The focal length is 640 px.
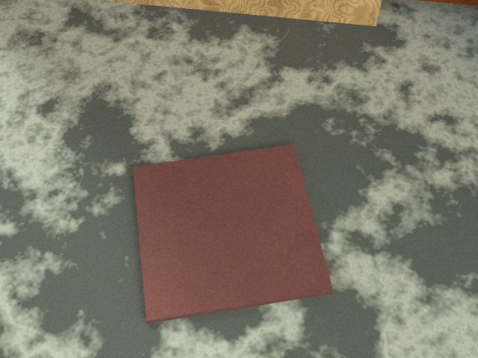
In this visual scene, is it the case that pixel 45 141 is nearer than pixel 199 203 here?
No

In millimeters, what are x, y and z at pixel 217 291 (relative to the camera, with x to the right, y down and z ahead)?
(-9, 45, 256)

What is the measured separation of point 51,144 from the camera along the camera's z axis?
0.993 ft

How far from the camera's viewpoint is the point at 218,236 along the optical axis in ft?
0.886

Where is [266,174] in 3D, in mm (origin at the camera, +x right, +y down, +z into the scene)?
(12, -2, 287)

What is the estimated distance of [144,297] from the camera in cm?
25.5

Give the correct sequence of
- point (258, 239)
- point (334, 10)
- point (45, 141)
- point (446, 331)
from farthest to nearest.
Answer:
1. point (334, 10)
2. point (45, 141)
3. point (258, 239)
4. point (446, 331)

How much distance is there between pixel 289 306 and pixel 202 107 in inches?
4.40

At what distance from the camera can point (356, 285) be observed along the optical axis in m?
0.260

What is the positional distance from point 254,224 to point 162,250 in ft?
0.132

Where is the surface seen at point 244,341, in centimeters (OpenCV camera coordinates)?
(0.2, 6.3, 24.7)

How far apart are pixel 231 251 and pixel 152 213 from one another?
39 mm

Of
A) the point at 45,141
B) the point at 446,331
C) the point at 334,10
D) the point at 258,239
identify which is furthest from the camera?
the point at 334,10

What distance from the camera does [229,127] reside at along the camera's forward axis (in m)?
0.307

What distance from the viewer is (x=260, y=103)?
0.315 meters

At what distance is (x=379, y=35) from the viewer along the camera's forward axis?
34.1 centimetres

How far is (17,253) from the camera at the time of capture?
270mm

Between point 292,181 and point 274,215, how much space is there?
0.065 ft

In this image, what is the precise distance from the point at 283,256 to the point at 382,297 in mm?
43

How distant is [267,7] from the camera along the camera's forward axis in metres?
0.345

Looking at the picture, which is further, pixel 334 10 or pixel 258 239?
pixel 334 10
